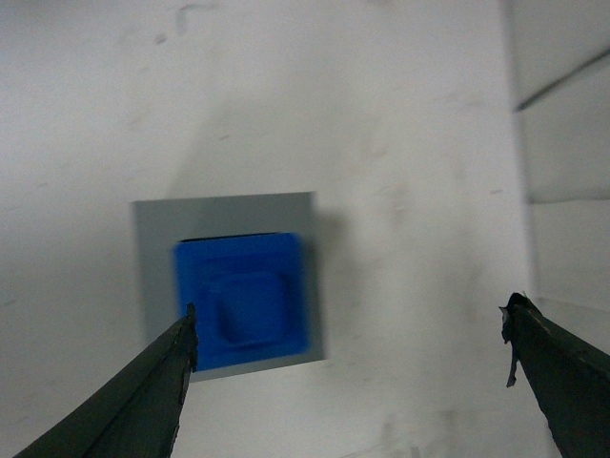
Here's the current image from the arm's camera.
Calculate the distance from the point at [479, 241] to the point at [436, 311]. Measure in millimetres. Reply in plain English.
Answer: The point at [479, 241] and the point at [436, 311] are 71 millimetres apart.
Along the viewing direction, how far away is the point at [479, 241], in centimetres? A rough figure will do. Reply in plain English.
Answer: The point at [479, 241] is at a depth of 32 centimetres.
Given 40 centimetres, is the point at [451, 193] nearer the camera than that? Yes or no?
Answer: yes
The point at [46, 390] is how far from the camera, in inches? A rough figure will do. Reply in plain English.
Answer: From where the picture was taken, the point at [46, 390] is about 9 inches away.
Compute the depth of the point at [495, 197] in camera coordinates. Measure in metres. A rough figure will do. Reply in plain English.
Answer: The estimated depth of the point at [495, 197] from the camera is 0.33 metres.
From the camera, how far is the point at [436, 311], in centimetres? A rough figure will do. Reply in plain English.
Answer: The point at [436, 311] appears at a camera distance of 31 centimetres.
